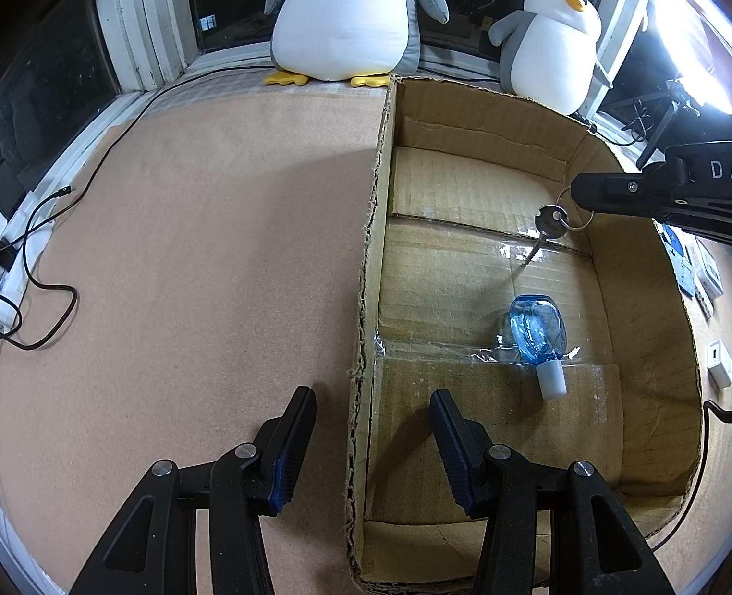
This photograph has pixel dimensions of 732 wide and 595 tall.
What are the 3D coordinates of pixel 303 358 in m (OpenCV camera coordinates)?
(-0.031, 0.029, 0.141)

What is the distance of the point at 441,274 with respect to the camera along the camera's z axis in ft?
0.53

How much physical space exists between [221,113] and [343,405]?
318 millimetres

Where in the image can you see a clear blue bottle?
[539, 337]

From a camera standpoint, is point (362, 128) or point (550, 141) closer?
point (550, 141)

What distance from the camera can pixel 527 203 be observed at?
19.0 centimetres

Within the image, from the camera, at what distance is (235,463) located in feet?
0.23

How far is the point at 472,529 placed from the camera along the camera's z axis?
0.318 feet

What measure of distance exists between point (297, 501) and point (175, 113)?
1.389 feet

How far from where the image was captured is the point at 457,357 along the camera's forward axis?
0.14 m

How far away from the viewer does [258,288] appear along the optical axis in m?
0.16

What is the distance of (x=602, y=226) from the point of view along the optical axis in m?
0.16

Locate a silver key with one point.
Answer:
(550,223)

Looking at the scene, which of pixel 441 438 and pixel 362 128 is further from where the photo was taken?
pixel 362 128

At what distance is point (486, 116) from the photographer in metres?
0.18

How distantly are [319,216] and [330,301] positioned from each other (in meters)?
0.06

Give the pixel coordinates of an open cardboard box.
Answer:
(635, 297)

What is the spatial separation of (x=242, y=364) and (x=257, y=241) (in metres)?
0.07

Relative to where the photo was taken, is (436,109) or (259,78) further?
(259,78)

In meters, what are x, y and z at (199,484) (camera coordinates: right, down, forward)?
(-0.049, 0.053, 0.062)
